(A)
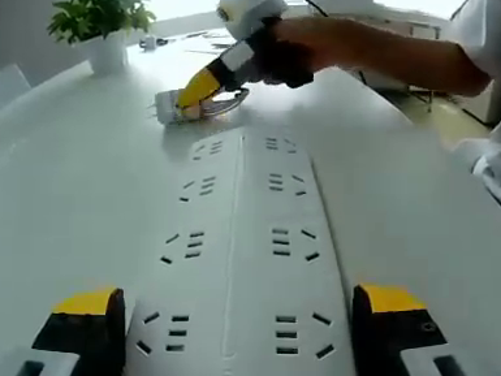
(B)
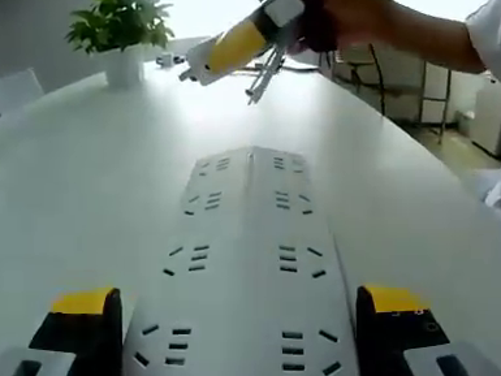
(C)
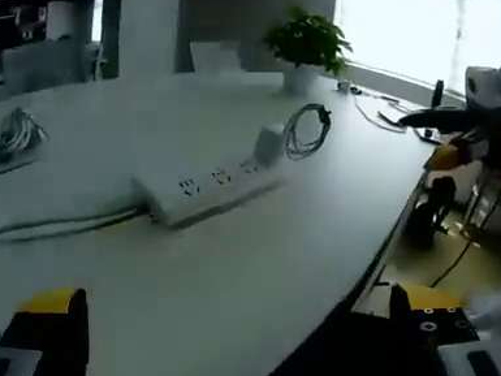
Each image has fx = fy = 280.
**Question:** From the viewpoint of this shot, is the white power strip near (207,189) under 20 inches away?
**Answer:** Yes.

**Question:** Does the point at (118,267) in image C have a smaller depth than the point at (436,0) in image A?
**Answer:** Yes.

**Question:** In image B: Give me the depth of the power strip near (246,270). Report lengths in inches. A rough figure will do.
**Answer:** 5 inches.

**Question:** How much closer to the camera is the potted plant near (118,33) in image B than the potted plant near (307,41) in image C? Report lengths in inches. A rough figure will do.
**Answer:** 10 inches.

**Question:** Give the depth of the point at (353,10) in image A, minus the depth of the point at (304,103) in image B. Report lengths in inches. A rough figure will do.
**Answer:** 59 inches.

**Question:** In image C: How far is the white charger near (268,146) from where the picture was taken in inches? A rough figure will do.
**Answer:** 14 inches.

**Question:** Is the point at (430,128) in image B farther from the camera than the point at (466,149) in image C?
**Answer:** Yes.

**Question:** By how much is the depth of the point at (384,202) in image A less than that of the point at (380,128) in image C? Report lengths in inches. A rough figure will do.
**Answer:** 23 inches.

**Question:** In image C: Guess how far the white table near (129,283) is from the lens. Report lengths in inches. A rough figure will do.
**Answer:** 8 inches.

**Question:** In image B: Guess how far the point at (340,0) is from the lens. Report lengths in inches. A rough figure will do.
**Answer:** 8 inches.

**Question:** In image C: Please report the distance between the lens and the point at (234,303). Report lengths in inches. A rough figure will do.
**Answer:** 8 inches.

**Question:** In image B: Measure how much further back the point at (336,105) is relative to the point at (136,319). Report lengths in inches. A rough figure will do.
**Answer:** 13 inches.

